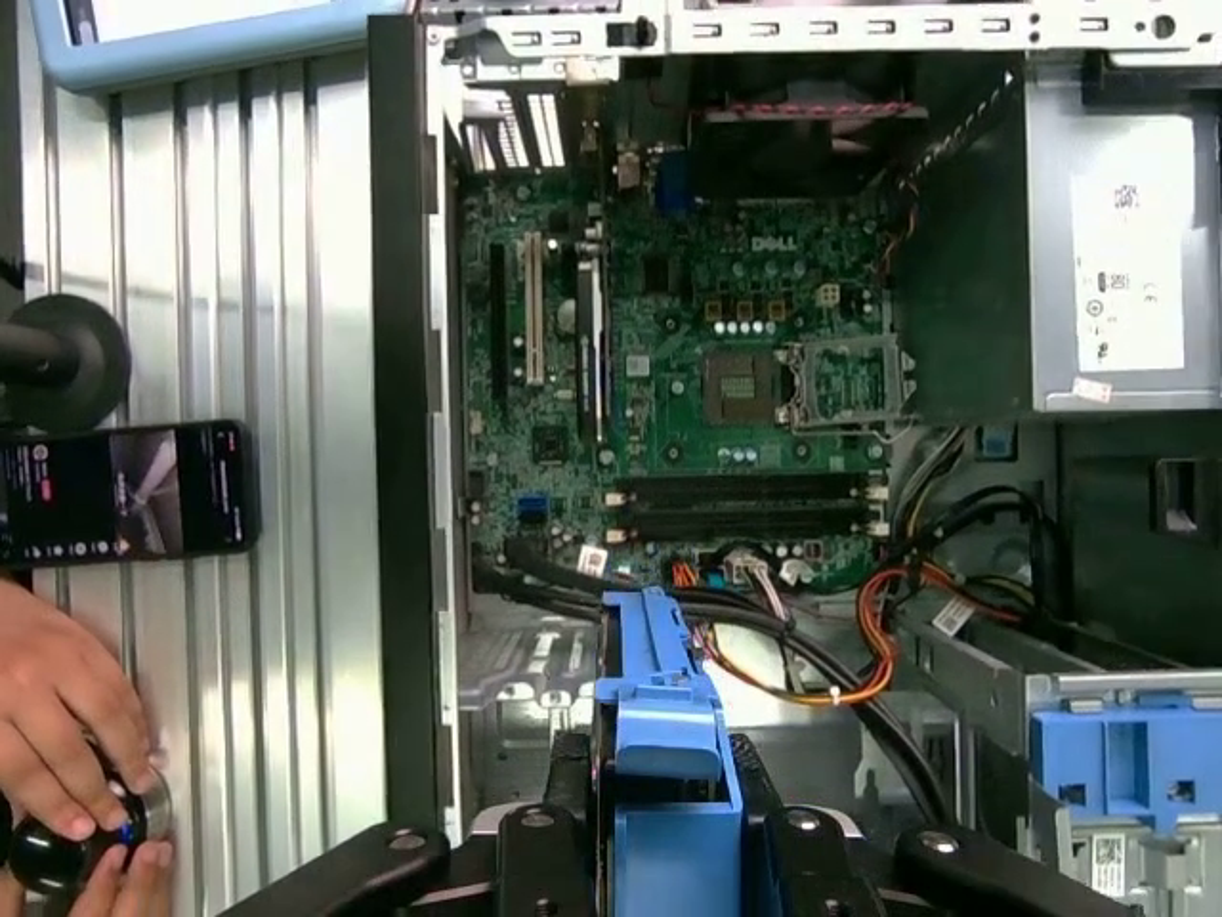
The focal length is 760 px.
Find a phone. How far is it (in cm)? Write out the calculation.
Location: (125, 490)
Opposite edges: (120, 428), (132, 561)
Apparent span = sqrt((132 - 120)**2 + (561 - 428)**2) = 134 px
Physical span ~ 7.9 cm
Distance from the camera = focal length * physical span / apparent span = 760 * 7.9 / 134 = 44.8 cm
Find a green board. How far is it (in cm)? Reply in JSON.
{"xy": [707, 402], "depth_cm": 43.7}
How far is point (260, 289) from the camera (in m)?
0.455
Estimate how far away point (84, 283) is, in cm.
45.5
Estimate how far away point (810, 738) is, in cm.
45.8
